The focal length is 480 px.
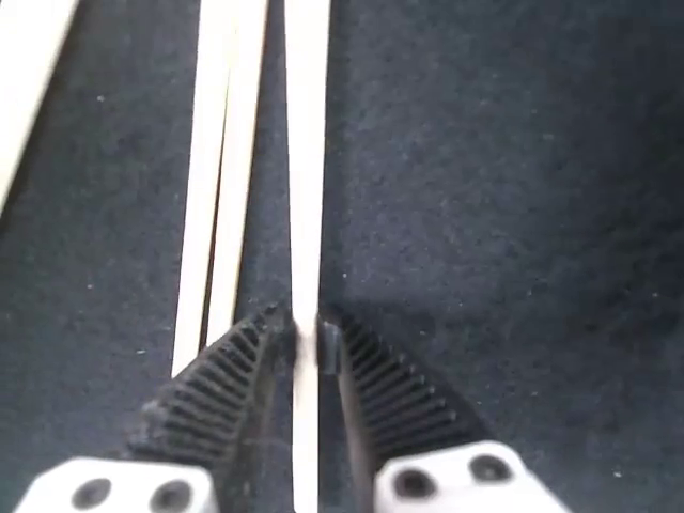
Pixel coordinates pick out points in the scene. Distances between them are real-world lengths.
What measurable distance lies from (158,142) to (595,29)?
9.1cm

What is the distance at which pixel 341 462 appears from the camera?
135mm

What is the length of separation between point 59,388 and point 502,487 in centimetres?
11.3

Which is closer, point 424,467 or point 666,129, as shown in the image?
point 424,467

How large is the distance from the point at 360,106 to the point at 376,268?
1.47 inches

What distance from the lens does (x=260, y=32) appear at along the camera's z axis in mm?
96

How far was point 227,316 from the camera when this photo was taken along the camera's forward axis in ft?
0.393

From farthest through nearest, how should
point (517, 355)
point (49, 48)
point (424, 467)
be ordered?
point (517, 355) → point (49, 48) → point (424, 467)

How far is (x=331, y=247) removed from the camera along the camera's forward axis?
0.370 feet

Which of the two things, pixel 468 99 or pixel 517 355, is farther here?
pixel 517 355

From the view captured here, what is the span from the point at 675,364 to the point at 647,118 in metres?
0.066

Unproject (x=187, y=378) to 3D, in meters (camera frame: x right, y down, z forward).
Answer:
(-0.030, 0.026, 0.097)

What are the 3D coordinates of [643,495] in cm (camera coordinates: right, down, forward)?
(9.1, 7.3, 14.3)

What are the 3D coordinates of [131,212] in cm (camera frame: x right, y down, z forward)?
(-4.6, -0.9, 11.0)

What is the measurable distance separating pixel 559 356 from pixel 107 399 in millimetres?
119

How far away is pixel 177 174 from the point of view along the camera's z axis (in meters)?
0.107

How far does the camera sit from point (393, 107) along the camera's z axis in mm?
101

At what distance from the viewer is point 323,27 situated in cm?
9.5

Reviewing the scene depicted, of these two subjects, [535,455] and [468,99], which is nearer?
[468,99]

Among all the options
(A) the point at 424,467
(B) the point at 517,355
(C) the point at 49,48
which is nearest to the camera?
(A) the point at 424,467

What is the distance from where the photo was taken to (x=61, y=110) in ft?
0.334

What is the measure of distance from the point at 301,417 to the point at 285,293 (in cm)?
3.5

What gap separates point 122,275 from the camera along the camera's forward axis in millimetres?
117
